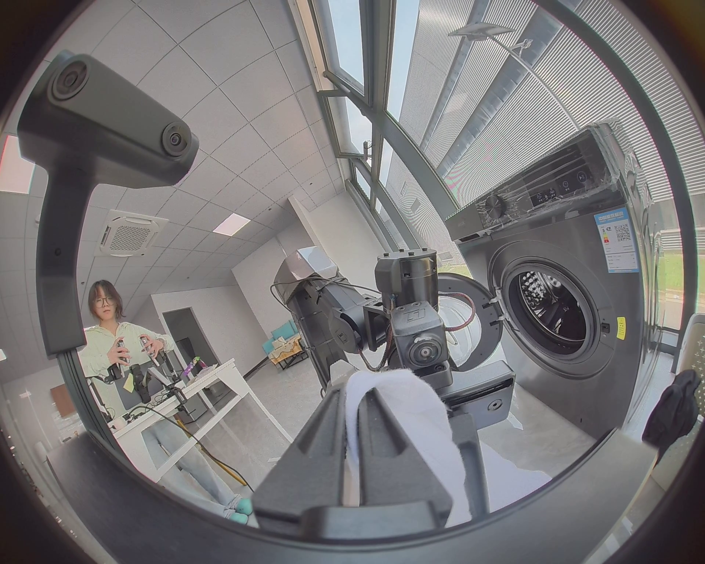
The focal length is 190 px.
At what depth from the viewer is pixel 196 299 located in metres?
4.292

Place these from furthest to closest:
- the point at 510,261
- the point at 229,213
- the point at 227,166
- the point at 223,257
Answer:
the point at 223,257 → the point at 229,213 → the point at 227,166 → the point at 510,261

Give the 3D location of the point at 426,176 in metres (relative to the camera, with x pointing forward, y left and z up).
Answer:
(1.392, -0.626, 0.866)

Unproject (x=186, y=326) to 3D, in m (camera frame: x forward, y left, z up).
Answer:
(4.057, 4.405, -1.217)

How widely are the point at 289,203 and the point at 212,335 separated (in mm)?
3904

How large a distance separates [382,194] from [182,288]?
5.298m

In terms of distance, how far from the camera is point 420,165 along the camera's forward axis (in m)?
1.383

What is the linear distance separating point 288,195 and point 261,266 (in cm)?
220.7

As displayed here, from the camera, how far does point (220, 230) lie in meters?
3.156

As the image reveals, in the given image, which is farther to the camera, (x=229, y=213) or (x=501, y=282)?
(x=229, y=213)

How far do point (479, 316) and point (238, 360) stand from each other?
18.366ft

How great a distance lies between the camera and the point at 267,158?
230.4 centimetres

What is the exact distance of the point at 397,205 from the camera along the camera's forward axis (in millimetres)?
2761

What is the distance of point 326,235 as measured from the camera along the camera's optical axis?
450.5 centimetres

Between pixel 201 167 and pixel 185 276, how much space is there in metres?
3.149

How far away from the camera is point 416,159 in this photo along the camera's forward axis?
4.526 feet

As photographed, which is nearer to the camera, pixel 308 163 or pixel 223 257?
pixel 308 163

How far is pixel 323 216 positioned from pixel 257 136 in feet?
8.951

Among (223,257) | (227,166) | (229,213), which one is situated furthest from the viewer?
(223,257)

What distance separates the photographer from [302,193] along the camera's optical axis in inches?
145.55

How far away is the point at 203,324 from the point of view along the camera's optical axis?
4.197 metres

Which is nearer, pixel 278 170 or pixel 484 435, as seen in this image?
pixel 484 435

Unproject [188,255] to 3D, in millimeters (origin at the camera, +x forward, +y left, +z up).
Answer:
(3093, 3249, 529)
